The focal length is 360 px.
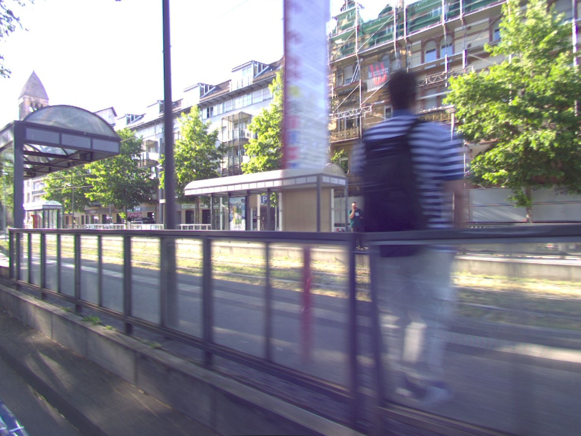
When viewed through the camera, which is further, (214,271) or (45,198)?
(45,198)

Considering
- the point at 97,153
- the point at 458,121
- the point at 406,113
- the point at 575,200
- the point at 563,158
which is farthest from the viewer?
the point at 575,200

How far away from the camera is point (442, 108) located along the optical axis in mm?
1742

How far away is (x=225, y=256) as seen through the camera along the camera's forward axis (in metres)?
14.4

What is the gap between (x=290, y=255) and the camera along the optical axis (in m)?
13.1

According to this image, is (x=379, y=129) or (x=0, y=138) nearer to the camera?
(x=379, y=129)

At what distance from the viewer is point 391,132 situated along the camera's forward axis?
1856 millimetres

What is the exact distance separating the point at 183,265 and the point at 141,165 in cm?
4415

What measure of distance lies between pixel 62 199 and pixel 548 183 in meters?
58.7

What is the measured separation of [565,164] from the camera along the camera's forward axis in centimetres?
1945

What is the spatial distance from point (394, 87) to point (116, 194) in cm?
5008

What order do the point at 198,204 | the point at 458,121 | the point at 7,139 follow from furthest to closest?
the point at 198,204 → the point at 7,139 → the point at 458,121

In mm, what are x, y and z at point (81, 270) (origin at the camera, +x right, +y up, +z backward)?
(-4432, -1083, -7499)

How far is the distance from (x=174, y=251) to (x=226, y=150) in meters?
20.7

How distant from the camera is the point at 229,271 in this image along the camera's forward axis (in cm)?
969

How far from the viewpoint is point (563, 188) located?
20.2 m

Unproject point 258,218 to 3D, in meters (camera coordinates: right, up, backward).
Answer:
(-1.54, -0.04, -17.31)

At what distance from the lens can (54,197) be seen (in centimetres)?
5316

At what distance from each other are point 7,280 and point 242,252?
902cm

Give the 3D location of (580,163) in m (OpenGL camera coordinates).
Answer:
(14.34, 2.62, -18.65)

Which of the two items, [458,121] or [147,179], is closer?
[458,121]

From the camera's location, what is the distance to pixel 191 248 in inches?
659

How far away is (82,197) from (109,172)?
41.3 feet
